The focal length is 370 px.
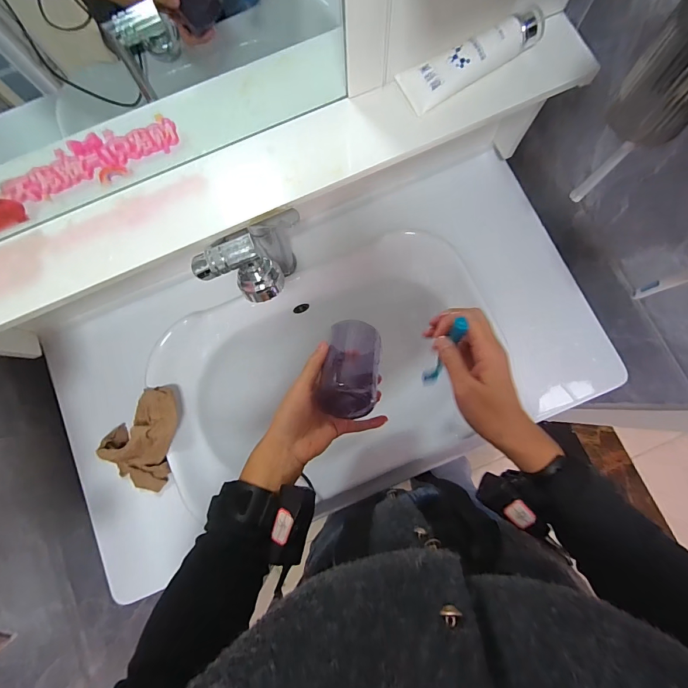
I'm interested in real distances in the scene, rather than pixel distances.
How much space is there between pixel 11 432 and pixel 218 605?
486mm

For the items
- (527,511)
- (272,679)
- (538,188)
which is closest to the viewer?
(272,679)

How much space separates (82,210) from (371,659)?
509mm

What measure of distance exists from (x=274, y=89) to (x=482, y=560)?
572 millimetres

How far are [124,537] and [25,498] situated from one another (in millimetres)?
161

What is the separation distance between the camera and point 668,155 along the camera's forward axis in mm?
454

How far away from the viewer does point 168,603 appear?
1.113 ft

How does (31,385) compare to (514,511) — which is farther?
(31,385)

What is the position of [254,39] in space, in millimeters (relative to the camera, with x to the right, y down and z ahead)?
(-171, -581, 708)

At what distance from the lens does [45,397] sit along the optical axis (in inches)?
25.48

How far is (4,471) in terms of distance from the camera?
0.552m

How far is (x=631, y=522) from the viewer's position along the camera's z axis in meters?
0.314

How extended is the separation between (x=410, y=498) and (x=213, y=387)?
0.367m

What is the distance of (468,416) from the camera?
343 mm

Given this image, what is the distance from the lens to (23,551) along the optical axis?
52.7cm

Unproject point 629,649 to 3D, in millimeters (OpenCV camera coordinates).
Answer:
(160, 171, 208)

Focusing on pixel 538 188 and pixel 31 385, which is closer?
pixel 31 385

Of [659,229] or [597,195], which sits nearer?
[659,229]

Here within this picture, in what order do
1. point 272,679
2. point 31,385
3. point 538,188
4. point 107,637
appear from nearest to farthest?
point 272,679
point 107,637
point 31,385
point 538,188

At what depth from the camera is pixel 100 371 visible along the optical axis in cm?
64.2

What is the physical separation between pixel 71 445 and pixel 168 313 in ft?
0.870

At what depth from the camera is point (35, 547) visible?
0.545 m

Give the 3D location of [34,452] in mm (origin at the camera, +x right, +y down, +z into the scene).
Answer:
(-505, 177, 606)
